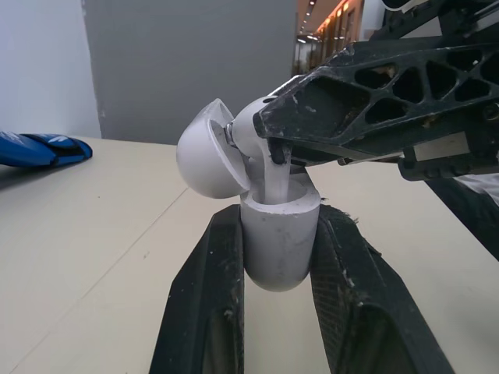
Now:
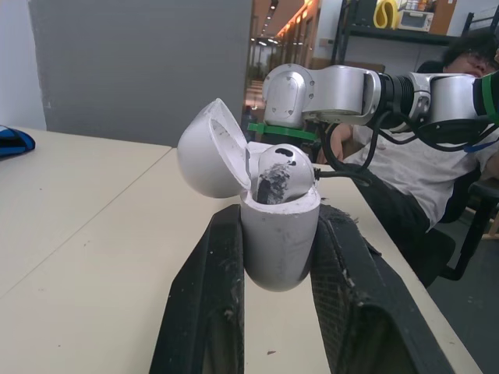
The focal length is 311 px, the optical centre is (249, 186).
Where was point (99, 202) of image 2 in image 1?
[151, 207]
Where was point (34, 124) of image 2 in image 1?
[90, 133]
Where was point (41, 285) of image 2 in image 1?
[102, 289]
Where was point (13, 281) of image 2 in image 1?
[77, 284]
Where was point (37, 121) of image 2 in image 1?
[93, 130]
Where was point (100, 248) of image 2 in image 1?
[154, 252]
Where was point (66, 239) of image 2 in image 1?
[123, 243]
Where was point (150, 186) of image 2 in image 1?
hidden
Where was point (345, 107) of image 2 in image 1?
moved
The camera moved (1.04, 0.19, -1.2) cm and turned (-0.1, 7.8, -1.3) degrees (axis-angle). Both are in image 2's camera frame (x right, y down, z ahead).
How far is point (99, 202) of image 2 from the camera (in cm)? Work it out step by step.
Match in image 1: (151, 207)
Lens distortion: small
Without the rotation = (151, 207) rotated by (0.1, -7.8, 1.3) degrees = (102, 205)
Shift in x = 102 - 99 = 3 px, too small to triangulate
Depth by eye: about 39.7 cm
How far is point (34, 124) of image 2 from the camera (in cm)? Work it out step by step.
Match in image 1: (90, 133)
Lens distortion: small
Without the rotation = (90, 133) rotated by (0.1, -7.8, 1.3) degrees = (34, 123)
Shift in y = 123 - 124 = -1 px, too small to triangulate
Depth by eye: about 74.9 cm
